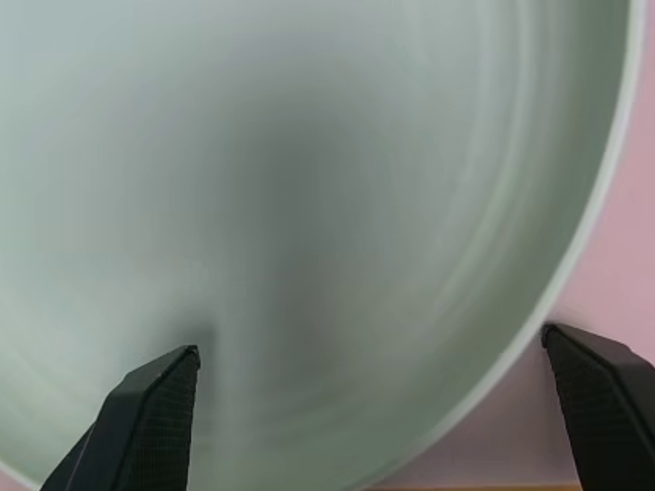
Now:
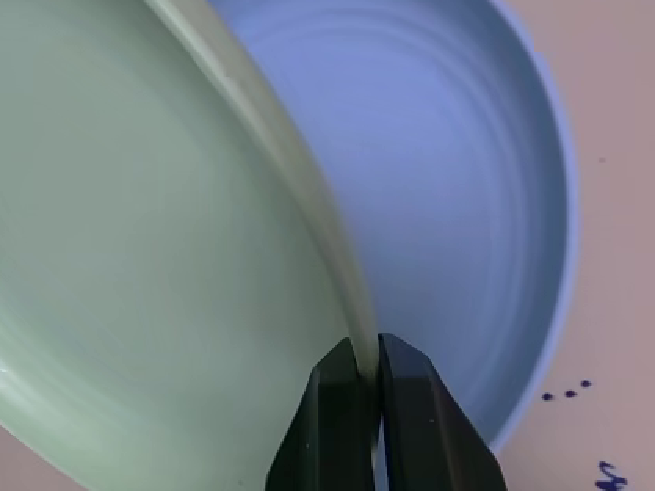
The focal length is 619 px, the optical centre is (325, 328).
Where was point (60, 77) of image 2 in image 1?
out of view
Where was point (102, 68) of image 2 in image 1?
out of view
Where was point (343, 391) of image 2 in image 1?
on the gripper
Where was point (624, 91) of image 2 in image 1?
out of view
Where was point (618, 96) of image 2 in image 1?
out of view
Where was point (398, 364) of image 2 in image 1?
on the gripper
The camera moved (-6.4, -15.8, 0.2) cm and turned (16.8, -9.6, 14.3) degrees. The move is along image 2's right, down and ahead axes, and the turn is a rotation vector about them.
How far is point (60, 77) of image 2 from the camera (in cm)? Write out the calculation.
In image 1: out of view, so can't triangulate
Estimated depth ≈ 12.7 cm
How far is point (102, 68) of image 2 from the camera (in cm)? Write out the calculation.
In image 1: out of view, so can't triangulate
Estimated depth ≈ 12.1 cm
